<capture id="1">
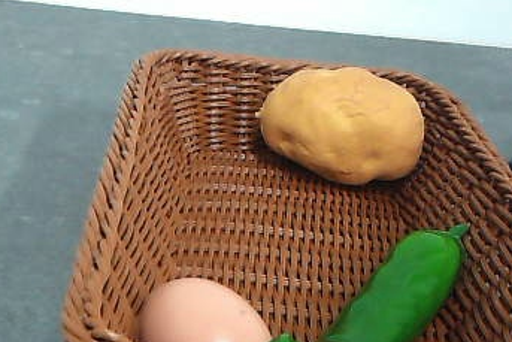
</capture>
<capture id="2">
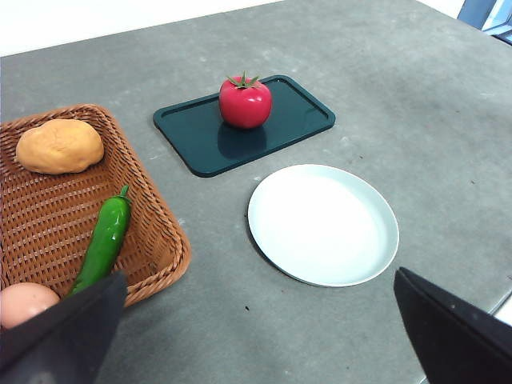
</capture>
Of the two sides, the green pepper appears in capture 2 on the left.
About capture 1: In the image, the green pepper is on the right.
